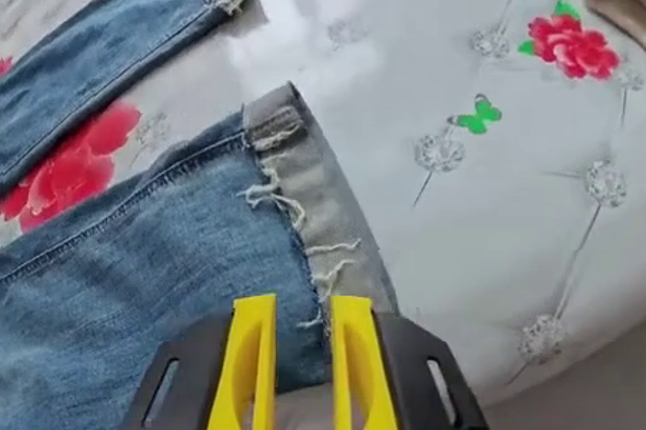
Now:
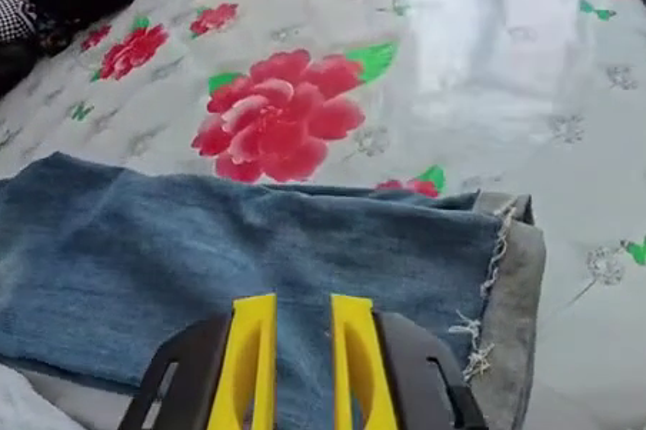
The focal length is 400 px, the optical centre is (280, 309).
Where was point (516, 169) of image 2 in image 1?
[307, 94]
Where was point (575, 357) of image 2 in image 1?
[443, 264]
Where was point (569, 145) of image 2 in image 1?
[356, 45]
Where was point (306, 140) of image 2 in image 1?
[92, 161]
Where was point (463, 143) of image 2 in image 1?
[245, 93]
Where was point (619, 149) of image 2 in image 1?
[416, 28]
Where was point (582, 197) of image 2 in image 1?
[389, 92]
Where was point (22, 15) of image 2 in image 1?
out of view
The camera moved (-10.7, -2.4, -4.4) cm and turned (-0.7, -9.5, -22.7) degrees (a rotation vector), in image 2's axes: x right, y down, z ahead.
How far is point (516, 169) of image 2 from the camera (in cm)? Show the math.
Match in image 1: (307, 94)
Lens distortion: too large to triangulate
Estimated depth ~ 42.5 cm
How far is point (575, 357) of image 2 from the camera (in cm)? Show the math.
Match in image 1: (443, 264)
Lens distortion: too large to triangulate
Estimated depth ~ 35.0 cm
